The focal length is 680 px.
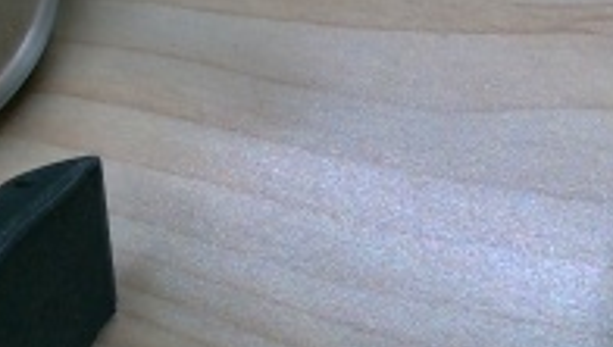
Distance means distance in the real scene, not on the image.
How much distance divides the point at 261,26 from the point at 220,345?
7.5 cm

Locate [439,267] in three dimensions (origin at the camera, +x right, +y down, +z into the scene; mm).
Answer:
(26, 18, 133)

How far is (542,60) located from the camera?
153mm

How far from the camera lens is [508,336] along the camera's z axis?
12.7cm

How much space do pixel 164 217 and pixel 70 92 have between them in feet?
0.13

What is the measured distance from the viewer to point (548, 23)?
156 mm

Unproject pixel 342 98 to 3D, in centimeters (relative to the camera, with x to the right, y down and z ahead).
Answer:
(0.8, -1.7, 15.2)

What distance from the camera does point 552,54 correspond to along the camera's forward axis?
15.3 centimetres

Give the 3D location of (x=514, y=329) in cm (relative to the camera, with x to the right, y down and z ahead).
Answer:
(3.9, 2.9, 12.7)

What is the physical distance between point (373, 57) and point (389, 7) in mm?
15

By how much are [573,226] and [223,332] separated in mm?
72

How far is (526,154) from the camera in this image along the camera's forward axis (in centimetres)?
14.3

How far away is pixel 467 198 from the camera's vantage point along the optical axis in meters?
0.14

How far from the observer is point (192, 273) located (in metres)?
0.14

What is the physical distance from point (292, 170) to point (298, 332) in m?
0.03

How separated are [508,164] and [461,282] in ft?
0.09

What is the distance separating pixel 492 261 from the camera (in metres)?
0.13

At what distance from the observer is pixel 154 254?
0.14m
